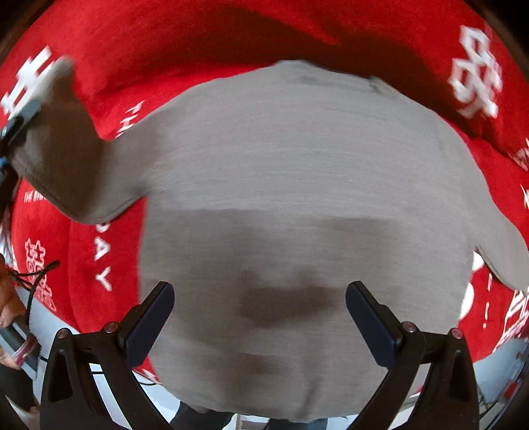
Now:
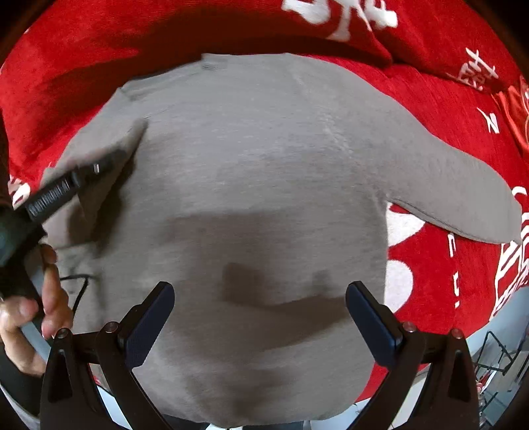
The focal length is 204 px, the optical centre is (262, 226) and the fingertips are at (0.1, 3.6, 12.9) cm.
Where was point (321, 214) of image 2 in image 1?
[435, 238]
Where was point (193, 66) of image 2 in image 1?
[363, 81]
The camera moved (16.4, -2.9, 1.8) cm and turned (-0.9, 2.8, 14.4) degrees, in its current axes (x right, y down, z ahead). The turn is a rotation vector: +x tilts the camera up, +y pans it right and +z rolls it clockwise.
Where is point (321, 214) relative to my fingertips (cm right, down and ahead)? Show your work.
In image 1: (435, 238)
Lens distortion: too large to triangulate
Estimated depth ≈ 15.5 cm
Right of the camera ≈ 4.7 cm
Down from the camera ≈ -0.9 cm
Offset = (right, down, depth) - fingertips = (4.7, -0.9, 15.5) - (0.1, 3.6, 12.9) = (4.6, -4.5, 2.6) cm
Between the fingers? no
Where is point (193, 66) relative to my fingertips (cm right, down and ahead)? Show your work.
In image 1: (363, 81)
Lens distortion: too large to triangulate
Estimated depth ≈ 18.7 cm
Right of the camera ≈ -8.7 cm
Down from the camera ≈ -20.2 cm
Offset = (right, down, depth) - fingertips = (-8.7, -20.2, 18.7) - (0.1, 3.6, 12.9) = (-8.8, -23.8, 5.8) cm
Between the fingers? no
